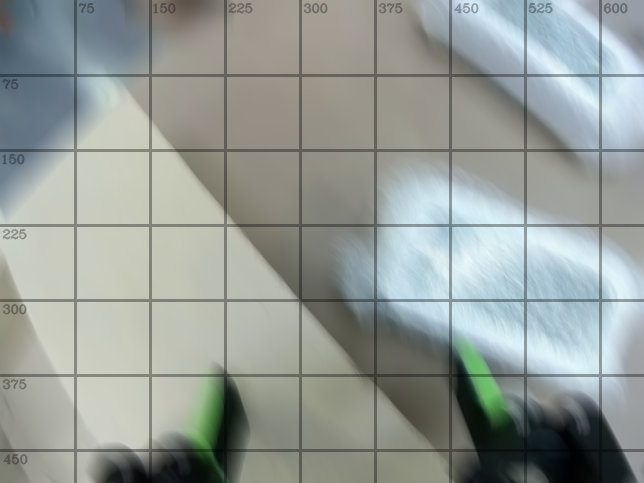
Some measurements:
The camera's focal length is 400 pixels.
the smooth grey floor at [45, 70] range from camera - 127 cm
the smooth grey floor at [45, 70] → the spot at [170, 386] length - 176 cm
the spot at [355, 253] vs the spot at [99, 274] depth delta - 8 cm
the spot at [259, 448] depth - 12 cm
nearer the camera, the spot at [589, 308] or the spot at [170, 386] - the spot at [170, 386]
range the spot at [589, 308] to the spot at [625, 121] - 13 cm
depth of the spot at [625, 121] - 21 cm
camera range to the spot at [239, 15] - 32 cm
